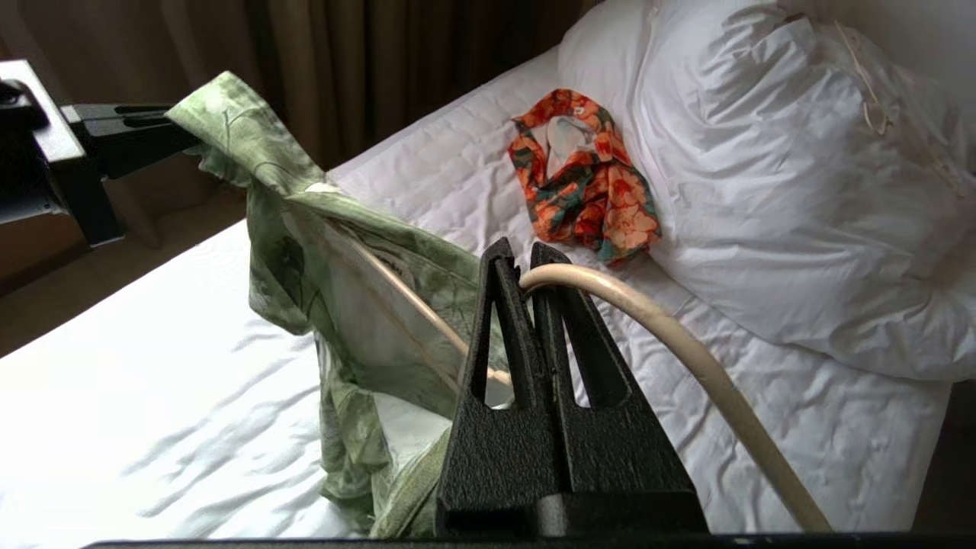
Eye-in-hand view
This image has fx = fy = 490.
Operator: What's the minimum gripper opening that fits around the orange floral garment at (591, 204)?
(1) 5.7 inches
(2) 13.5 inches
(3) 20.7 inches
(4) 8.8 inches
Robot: 4
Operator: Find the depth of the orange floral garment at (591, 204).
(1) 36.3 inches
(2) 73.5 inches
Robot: 1
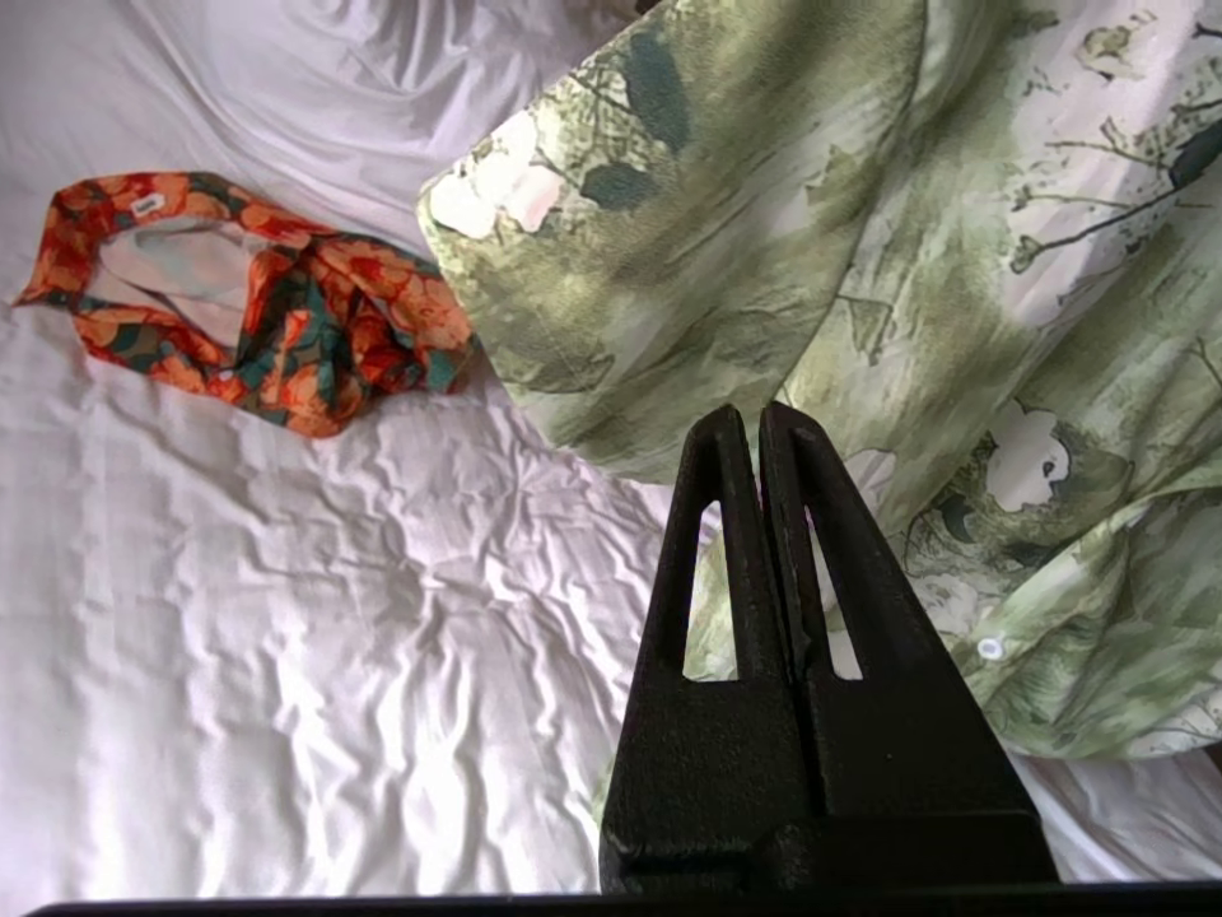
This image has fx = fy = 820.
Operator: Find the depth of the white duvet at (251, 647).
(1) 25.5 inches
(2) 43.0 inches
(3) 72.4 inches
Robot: 1
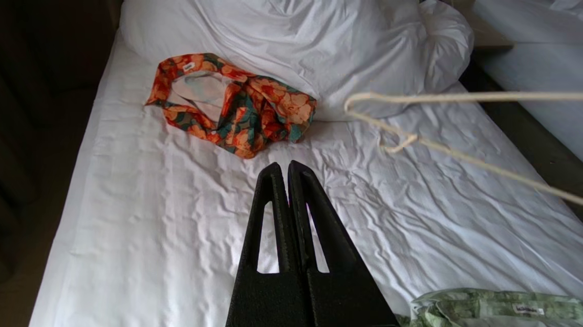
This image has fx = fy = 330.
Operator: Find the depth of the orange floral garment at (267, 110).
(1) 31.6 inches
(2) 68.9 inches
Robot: 1
